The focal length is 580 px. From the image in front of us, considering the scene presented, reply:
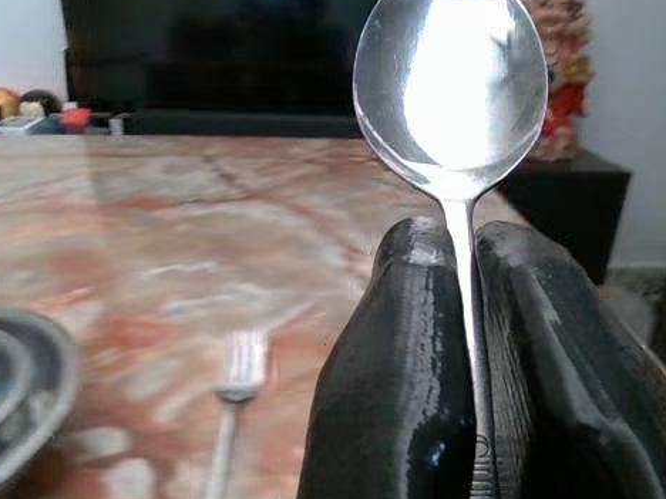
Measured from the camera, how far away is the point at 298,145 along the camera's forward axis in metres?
0.91

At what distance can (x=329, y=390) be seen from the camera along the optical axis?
0.211 feet

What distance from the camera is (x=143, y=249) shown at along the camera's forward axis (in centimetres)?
49.9

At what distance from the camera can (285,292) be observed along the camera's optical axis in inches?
16.51

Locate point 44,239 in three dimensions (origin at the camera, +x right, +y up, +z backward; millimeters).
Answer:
(-252, 8, -519)

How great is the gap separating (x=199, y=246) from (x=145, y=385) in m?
0.20

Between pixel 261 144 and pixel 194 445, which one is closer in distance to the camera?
pixel 194 445

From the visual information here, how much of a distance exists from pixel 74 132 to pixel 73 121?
41 millimetres

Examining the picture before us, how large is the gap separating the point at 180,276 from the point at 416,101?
355 millimetres

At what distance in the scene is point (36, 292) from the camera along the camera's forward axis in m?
0.42

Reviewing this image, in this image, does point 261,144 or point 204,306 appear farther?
point 261,144

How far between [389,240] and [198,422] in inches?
8.86

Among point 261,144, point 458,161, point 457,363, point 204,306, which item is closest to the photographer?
point 457,363

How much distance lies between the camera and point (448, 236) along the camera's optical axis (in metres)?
0.09

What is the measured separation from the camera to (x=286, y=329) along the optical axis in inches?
14.58

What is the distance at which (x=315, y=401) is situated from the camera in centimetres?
6.5

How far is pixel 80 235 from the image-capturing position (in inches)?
20.74

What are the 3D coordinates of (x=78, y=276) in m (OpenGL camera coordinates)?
(-0.192, -0.021, -0.447)

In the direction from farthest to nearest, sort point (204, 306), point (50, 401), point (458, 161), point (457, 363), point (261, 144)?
point (261, 144), point (204, 306), point (50, 401), point (458, 161), point (457, 363)

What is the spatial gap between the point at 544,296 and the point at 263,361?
0.28 m

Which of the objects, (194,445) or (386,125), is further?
(194,445)

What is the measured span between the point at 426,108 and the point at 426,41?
1.4cm

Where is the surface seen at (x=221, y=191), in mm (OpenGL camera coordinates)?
(-126, 65, -661)
